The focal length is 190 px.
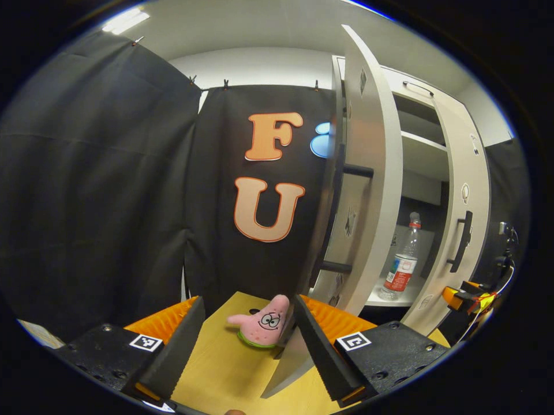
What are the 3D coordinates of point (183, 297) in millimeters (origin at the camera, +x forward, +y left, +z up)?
(752, 461, -533)

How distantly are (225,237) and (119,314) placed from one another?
64.4cm

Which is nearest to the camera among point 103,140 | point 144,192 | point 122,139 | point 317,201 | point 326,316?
point 326,316

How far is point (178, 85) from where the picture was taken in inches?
24.82

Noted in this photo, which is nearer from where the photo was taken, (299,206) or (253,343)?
(253,343)

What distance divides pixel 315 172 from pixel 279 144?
0.22m

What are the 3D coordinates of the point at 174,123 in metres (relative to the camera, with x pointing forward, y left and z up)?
(0.645, 0.438, 0.434)

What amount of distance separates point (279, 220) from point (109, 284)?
2.430 ft

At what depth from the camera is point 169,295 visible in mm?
658

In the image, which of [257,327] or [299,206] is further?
[299,206]

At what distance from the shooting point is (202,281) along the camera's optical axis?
0.80 meters

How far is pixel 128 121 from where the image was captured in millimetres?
413

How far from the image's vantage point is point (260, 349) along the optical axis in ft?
1.35

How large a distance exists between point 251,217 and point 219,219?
0.526ft

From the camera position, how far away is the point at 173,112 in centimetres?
63.2

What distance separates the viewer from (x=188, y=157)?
75.2 cm

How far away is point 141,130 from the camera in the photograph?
47.9cm

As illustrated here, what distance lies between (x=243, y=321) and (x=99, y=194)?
63.2 cm

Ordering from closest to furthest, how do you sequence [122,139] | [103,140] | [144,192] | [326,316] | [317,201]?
[326,316], [103,140], [122,139], [144,192], [317,201]

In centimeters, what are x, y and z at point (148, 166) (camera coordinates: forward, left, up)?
(53.2, 45.9, 17.2)

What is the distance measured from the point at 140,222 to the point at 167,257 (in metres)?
0.22

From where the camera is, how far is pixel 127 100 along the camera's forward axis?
0.38 meters

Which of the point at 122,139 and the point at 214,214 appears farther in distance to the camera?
the point at 214,214
